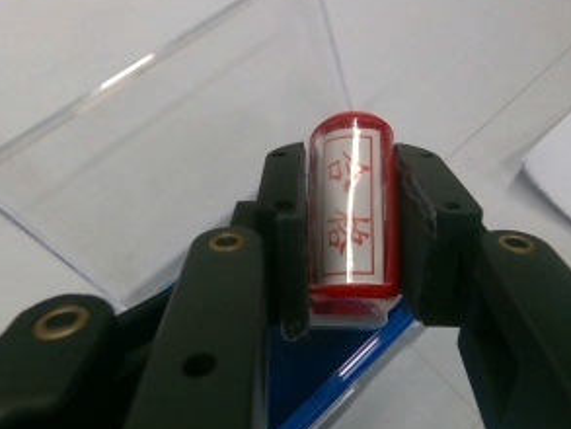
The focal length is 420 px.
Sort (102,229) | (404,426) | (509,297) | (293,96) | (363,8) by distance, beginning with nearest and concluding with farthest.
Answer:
(509,297) → (404,426) → (102,229) → (293,96) → (363,8)

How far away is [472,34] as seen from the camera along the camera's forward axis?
0.823 ft

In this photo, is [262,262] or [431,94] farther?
[431,94]

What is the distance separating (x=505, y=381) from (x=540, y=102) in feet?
0.703

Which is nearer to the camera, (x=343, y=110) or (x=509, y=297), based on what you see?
(x=509, y=297)

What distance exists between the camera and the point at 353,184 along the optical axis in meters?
0.101

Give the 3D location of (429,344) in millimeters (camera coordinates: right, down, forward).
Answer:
(64, 57, 181)

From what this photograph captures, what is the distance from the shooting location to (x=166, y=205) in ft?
0.731

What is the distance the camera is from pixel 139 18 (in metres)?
0.282

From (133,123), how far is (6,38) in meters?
0.120

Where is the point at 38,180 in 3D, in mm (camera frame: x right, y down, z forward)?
(-132, -18, 236)

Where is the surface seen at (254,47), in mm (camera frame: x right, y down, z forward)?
(-19, -101, 260)

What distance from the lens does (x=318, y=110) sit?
23.8 cm

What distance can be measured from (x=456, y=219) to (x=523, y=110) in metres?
0.187

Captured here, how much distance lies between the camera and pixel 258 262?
75 mm

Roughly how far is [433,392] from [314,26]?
8.56 inches

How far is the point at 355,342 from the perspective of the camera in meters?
0.171

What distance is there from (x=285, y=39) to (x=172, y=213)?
0.127 metres

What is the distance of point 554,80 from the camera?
0.231 m

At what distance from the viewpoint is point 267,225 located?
0.086m

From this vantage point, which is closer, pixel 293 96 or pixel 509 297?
pixel 509 297

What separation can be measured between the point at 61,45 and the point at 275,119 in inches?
5.98

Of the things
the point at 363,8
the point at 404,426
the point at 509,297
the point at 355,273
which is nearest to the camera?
the point at 509,297
